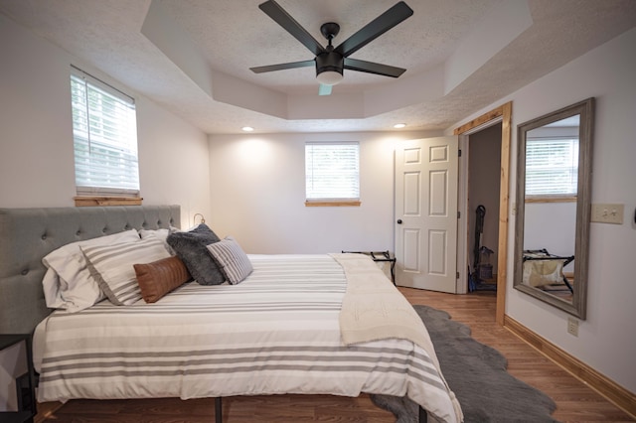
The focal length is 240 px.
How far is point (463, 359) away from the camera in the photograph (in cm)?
187

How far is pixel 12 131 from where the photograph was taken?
1314mm

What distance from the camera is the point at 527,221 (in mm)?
2172

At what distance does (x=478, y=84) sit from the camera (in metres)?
2.11

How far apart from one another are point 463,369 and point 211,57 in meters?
3.23

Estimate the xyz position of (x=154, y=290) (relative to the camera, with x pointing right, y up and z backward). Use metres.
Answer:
(-0.96, -0.46, -1.43)

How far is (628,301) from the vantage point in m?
1.46

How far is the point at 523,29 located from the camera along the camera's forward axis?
142 cm

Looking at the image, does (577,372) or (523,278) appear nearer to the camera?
(577,372)

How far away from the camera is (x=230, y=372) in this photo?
117 centimetres

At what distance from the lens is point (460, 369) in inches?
69.2

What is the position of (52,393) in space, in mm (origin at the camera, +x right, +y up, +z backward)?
(-1308, -898, -1196)

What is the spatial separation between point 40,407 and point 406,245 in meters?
3.56

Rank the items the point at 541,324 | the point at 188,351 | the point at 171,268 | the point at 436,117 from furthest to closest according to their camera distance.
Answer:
1. the point at 436,117
2. the point at 541,324
3. the point at 171,268
4. the point at 188,351

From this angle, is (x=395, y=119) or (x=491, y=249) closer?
(x=395, y=119)

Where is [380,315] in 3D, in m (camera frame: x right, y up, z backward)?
(0.32, -0.53, -1.24)

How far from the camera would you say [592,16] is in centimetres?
132

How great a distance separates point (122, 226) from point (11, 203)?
0.63 metres

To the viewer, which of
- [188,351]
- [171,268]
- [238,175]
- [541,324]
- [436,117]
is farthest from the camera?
[238,175]

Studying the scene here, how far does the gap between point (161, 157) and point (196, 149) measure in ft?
2.30

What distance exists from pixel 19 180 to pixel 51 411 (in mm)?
1339

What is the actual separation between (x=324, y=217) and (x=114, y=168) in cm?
243
